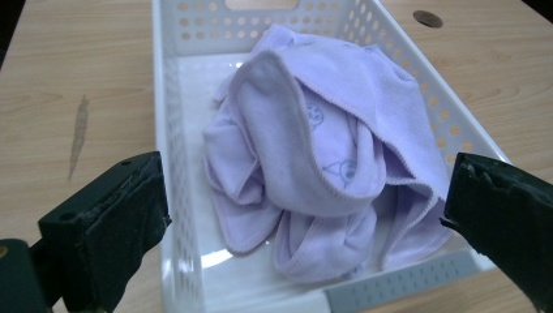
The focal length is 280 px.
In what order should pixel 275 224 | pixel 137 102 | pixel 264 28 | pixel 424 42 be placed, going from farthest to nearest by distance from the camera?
pixel 424 42 → pixel 264 28 → pixel 137 102 → pixel 275 224

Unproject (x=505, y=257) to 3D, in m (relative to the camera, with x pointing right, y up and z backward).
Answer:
(0.058, -0.026, -0.072)

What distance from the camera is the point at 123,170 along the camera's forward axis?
0.073 m

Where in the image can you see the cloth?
[326,162]

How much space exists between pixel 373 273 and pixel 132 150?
218 mm

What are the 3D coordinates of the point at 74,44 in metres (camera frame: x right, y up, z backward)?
(-0.218, 0.121, -0.303)

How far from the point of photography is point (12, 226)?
0.194 meters

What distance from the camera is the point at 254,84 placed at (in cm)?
20.0

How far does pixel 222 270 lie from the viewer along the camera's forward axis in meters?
0.195

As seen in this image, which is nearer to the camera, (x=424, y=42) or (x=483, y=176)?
(x=483, y=176)

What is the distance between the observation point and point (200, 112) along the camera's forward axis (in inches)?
10.71

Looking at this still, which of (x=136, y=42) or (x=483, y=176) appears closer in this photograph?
(x=483, y=176)

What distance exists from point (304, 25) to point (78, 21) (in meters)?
0.262

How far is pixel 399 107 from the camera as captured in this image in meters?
0.228

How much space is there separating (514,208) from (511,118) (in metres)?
0.356

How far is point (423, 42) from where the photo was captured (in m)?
0.407

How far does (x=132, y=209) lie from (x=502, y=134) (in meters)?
0.384

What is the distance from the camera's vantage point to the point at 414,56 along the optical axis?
0.239 metres
